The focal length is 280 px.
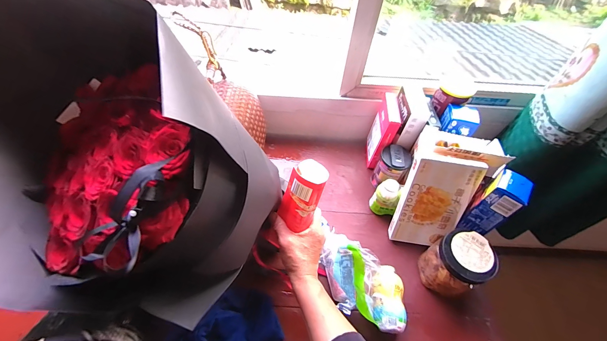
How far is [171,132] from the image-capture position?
0.759 ft

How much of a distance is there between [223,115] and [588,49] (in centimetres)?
63.3

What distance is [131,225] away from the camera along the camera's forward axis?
0.703 feet

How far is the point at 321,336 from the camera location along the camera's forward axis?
359 millimetres

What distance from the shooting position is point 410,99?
1.897ft

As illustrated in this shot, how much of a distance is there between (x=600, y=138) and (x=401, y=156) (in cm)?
36.4

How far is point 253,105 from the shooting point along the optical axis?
1.812 ft

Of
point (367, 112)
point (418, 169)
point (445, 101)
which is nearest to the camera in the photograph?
point (418, 169)

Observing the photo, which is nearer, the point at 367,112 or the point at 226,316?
the point at 226,316

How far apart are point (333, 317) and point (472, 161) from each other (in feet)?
1.119

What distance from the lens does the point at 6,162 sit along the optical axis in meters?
0.287

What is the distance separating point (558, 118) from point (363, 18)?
41.0 centimetres

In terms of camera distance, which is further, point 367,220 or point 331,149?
point 331,149

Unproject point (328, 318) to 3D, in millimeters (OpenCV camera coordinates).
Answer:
(33, 198, 371)

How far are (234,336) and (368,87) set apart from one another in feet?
1.828

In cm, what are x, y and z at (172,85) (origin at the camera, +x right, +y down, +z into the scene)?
(-9.4, -6.1, 19.9)

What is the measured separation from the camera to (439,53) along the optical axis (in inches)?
24.80

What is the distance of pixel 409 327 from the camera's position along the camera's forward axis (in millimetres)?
506

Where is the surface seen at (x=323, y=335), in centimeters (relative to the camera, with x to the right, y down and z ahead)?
(2.5, 21.4, 35.9)

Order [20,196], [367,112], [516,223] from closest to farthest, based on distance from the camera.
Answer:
[20,196] < [367,112] < [516,223]

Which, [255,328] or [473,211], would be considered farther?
[473,211]

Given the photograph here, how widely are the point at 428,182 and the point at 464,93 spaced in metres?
0.214

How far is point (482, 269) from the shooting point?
447 mm
